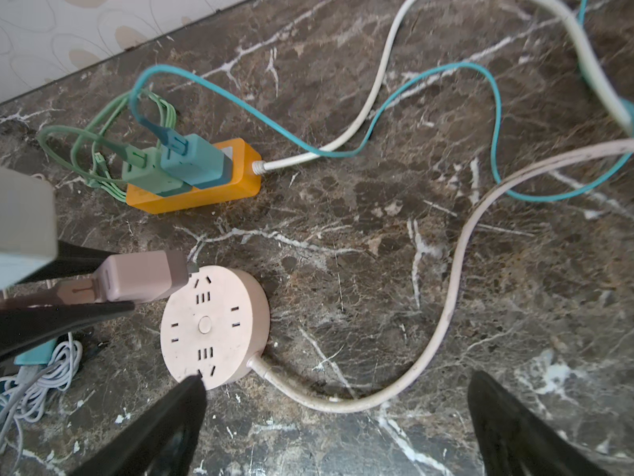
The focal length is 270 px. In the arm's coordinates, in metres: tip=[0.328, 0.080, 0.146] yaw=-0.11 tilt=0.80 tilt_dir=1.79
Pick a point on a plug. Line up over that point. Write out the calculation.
Plug: pixel (138, 276)
Spot straight below the gripper: (386, 347)
Offset right in the image: about -0.142 m
Offset up in the image: about 0.047 m
Image right, in the arm's axes = (cos(yaw), sin(yaw)) = (cos(-0.11), sin(-0.11)) = (0.994, -0.110)
Image up, in the arm's axes = (-sin(yaw), cos(yaw)) = (0.110, 0.994)
Move = offset right * image right + offset up * image up = -0.142 * (0.994, -0.110) + 0.047 * (0.110, 0.994) = (-0.136, 0.062) m
Goal = tip + move = (0.328, 0.080) + (-0.136, 0.062) = (0.192, 0.142) m
Distance to move = sqrt((-0.136)^2 + 0.062^2) = 0.149 m
Lined up to begin with (within 0.02 m)? 0.149 >= 0.02, so no
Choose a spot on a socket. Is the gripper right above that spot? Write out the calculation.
Socket: pixel (212, 325)
Spot straight below the gripper: (386, 347)
Offset right in the image: about -0.149 m
Offset up in the image: about 0.016 m
Image right, in the arm's axes = (cos(yaw), sin(yaw)) = (cos(-0.11), sin(-0.11)) = (0.994, -0.110)
Image up, in the arm's axes = (-sin(yaw), cos(yaw)) = (0.110, 0.994)
Move = offset right * image right + offset up * image up = -0.149 * (0.994, -0.110) + 0.016 * (0.110, 0.994) = (-0.146, 0.032) m
Goal = tip + move = (0.328, 0.080) + (-0.146, 0.032) = (0.182, 0.112) m
Distance to move = sqrt((-0.146)^2 + 0.032^2) = 0.149 m
Lined up (within 0.02 m)? 0.149 >= 0.02, so no
